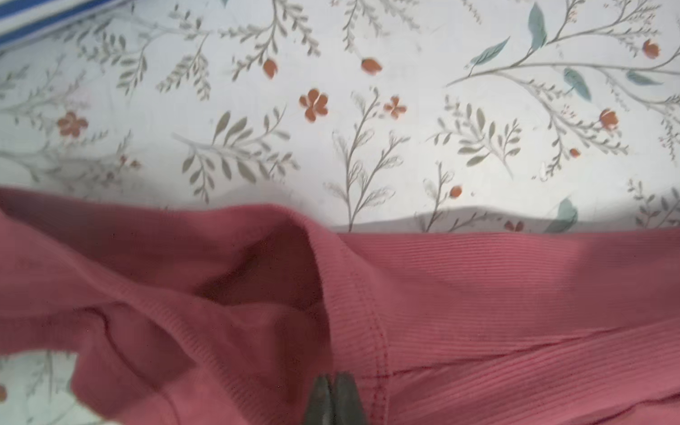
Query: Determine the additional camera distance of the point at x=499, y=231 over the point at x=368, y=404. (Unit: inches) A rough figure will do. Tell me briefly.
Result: The point at x=499, y=231 sits 2 inches further back.
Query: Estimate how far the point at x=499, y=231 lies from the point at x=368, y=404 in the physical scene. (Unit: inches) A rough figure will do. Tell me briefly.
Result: Roughly 4 inches.
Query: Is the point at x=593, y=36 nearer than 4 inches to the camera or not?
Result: Nope.
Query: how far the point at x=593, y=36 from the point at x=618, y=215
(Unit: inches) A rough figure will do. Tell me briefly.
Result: About 4 inches.
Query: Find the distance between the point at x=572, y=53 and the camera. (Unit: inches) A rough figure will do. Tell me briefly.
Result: That's 7 inches.
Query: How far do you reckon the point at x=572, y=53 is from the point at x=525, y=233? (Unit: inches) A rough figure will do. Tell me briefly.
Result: 4 inches or so.
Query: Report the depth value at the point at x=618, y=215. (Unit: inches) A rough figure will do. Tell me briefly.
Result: About 7 inches.
